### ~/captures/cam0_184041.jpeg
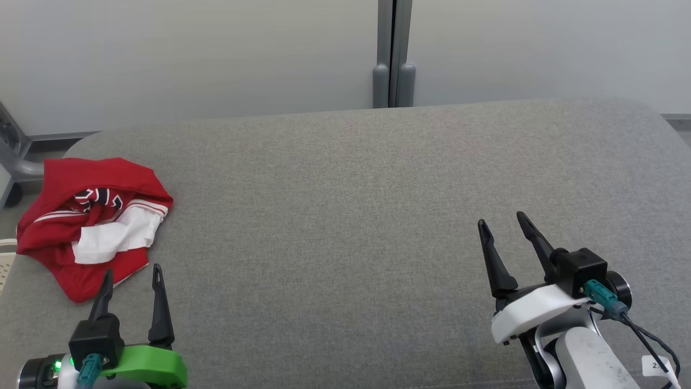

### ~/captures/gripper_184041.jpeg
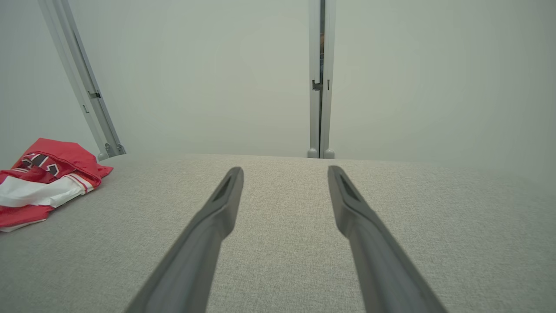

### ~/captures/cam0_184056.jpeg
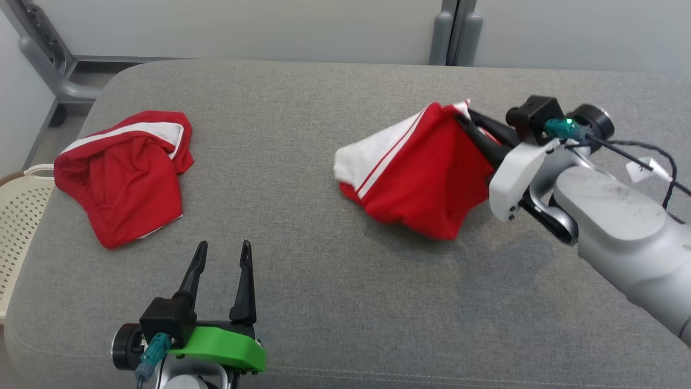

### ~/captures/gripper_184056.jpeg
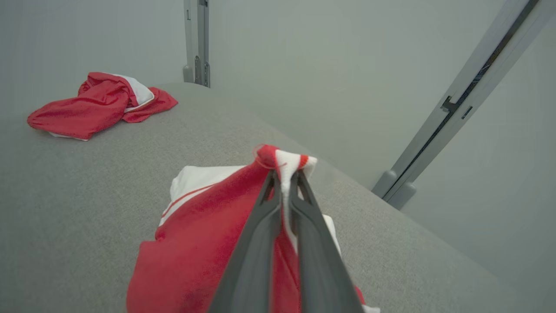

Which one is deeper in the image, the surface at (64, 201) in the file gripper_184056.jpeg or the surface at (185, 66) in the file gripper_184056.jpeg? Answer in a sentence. Checking the surface at (185, 66) in the file gripper_184056.jpeg against the surface at (64, 201) in the file gripper_184056.jpeg, the farther from the camera turns out to be the surface at (185, 66) in the file gripper_184056.jpeg.
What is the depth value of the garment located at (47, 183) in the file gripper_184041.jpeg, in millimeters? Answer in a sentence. By my estimate, the garment located at (47, 183) in the file gripper_184041.jpeg is 396mm from the camera.
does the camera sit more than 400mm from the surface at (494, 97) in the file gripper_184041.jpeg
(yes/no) yes
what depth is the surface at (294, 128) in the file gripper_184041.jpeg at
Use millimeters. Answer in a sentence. The depth of the surface at (294, 128) in the file gripper_184041.jpeg is 843mm.
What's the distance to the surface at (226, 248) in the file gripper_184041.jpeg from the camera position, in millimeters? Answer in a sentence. The distance from the camera to the surface at (226, 248) in the file gripper_184041.jpeg comes out to 275mm.
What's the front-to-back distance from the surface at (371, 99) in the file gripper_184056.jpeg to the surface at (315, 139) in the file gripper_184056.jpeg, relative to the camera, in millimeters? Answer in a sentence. Taking the surface at (371, 99) in the file gripper_184056.jpeg as the reference, the surface at (315, 139) in the file gripper_184056.jpeg is farther away by 190mm.
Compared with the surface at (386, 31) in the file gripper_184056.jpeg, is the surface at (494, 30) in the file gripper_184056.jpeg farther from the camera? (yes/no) no
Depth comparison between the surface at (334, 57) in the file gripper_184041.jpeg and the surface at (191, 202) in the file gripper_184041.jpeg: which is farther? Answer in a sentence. Out of the surface at (334, 57) in the file gripper_184041.jpeg and the surface at (191, 202) in the file gripper_184041.jpeg, the one further from the camera is the surface at (334, 57) in the file gripper_184041.jpeg.
